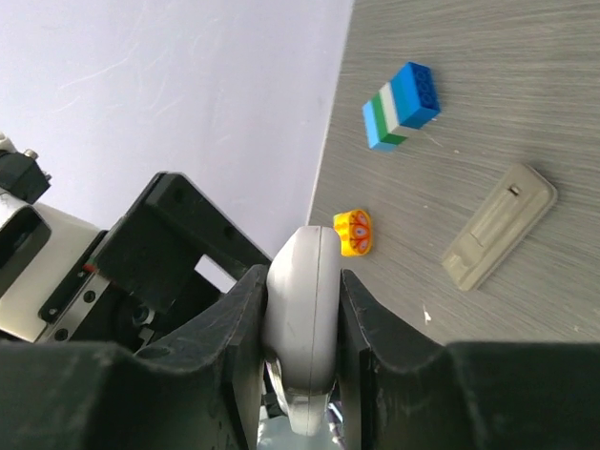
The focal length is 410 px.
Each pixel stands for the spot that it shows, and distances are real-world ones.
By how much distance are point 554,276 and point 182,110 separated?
0.570 meters

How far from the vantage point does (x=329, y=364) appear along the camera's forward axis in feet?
0.348

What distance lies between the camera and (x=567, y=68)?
0.342 meters

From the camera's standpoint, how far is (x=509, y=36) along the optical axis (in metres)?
0.393

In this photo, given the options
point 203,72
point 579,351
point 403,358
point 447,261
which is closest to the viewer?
point 579,351

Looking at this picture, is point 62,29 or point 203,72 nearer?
point 62,29

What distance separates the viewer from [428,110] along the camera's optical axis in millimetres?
461

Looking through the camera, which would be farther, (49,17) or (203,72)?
(203,72)

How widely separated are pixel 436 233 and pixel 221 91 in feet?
1.398

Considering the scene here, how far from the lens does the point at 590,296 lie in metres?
0.314

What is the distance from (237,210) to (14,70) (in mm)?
385

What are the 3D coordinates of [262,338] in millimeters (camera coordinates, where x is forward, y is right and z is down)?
(110, -10, 30)

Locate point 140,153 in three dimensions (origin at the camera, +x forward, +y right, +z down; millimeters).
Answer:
(667, -255, -114)

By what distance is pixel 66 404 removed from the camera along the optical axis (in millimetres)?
31

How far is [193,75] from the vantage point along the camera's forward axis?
2.159 feet

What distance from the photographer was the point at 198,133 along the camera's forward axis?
0.693 meters

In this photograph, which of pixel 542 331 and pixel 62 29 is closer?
pixel 542 331

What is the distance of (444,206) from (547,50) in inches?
6.95

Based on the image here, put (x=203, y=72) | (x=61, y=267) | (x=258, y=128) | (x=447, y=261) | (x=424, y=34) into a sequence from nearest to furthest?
(x=61, y=267)
(x=447, y=261)
(x=424, y=34)
(x=203, y=72)
(x=258, y=128)

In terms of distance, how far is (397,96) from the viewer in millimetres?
490

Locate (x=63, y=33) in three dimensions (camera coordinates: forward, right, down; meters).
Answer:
(0.573, -0.326, -0.264)

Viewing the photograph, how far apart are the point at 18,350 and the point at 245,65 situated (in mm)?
709

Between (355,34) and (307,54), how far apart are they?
10.8 centimetres
